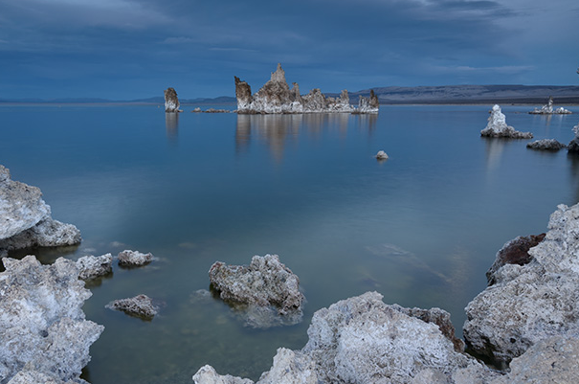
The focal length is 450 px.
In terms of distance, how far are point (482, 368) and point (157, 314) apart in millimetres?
5057

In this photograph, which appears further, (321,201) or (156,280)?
(321,201)

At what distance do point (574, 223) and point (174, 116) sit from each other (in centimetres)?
7205

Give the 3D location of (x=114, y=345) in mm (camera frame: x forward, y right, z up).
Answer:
(6176, -2529, -2201)

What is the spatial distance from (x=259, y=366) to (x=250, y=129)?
4329 centimetres

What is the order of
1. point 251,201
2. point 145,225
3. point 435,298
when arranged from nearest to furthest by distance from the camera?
1. point 435,298
2. point 145,225
3. point 251,201

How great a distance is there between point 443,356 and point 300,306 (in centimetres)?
329

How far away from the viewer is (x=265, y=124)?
55153mm

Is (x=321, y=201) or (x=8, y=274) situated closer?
(x=8, y=274)

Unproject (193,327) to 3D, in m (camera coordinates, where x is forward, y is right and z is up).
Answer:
(6.73, -1.49, -2.08)

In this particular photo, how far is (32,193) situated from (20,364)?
581 centimetres

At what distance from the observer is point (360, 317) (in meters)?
4.49

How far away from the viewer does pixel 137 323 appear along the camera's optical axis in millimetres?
6773

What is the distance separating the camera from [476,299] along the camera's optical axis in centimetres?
603

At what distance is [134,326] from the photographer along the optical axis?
22.0 feet

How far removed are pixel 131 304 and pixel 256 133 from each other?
36830mm

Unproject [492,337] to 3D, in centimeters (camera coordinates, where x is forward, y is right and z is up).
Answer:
(562, 240, -175)

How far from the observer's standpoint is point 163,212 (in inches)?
533

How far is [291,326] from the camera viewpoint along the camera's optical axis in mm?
6886

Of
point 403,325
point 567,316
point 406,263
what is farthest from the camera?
point 406,263

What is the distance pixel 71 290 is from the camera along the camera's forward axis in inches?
220

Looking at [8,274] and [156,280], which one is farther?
[156,280]

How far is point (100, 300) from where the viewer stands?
295 inches
